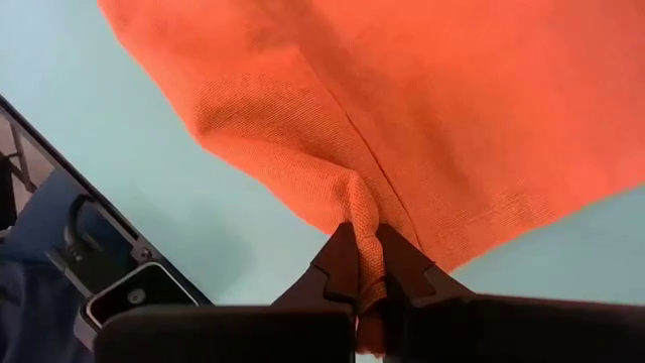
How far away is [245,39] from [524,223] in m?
0.12

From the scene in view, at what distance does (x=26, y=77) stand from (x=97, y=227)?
0.10m

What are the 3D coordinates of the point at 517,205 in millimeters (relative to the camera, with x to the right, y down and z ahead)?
(68, 8, 114)

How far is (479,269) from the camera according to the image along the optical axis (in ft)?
0.43

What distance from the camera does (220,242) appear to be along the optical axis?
184 mm

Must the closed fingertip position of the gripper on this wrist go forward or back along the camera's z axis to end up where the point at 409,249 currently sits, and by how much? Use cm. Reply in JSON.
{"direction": "back", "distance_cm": 2.7}

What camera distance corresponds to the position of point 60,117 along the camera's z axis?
0.660 feet

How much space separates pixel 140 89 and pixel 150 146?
0.03m

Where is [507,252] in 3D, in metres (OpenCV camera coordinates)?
(0.071, 0.027, 0.126)

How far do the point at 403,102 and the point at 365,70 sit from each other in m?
0.02

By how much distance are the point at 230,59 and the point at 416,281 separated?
10.2 cm

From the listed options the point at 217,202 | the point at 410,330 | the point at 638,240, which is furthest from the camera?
the point at 217,202

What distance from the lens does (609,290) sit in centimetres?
11.5

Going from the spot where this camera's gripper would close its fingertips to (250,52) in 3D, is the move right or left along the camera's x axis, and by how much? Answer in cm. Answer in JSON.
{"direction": "left", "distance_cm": 3.8}

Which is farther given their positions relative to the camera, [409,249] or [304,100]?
[304,100]

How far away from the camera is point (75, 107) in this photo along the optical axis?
194 mm

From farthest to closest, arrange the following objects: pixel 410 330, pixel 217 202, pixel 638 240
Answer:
pixel 217 202 → pixel 638 240 → pixel 410 330

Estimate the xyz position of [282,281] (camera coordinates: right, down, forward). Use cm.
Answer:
(-2.2, 5.3, 17.4)

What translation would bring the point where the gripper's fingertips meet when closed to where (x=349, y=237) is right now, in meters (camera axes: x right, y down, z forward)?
(-0.003, -0.003, -0.017)

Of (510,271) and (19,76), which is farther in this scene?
(19,76)

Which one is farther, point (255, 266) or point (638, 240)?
point (255, 266)

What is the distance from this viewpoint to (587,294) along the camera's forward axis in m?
0.12

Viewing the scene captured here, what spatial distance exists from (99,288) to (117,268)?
0.049 feet

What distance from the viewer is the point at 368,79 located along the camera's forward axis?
0.12 metres

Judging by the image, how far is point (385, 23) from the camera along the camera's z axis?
0.387 ft

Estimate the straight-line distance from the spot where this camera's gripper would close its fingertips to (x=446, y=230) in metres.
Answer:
0.04

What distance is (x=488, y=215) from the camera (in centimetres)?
11.7
